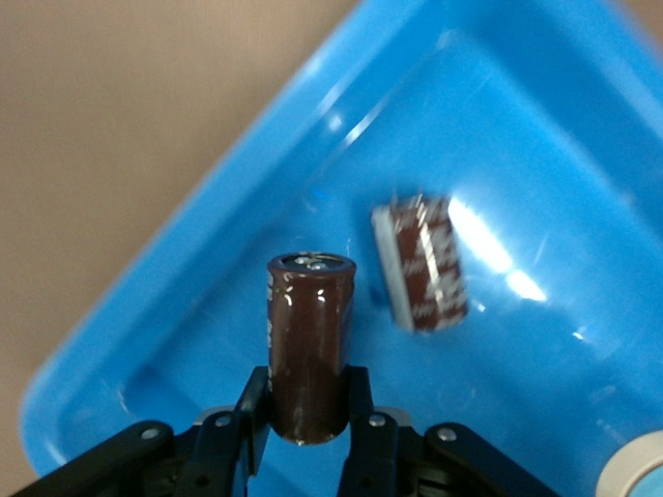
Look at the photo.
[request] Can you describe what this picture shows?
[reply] A black gripper holds a brown capacitor over a blue tray on a brown surface, with another capacitor lying in the tray.
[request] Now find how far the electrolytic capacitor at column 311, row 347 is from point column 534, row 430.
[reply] about 13 centimetres
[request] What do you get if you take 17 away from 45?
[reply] 28
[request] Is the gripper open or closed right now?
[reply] The gripper is closed around an object.
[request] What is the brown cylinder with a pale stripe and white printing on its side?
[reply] An electrolytic capacitor
